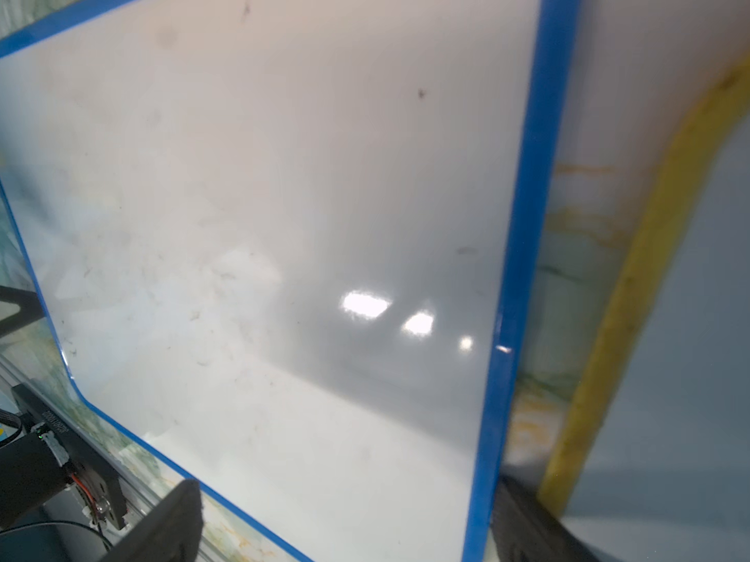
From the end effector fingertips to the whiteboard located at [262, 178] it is 87 mm.
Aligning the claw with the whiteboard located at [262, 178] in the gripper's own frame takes 21 mm to the left and 74 mm up.
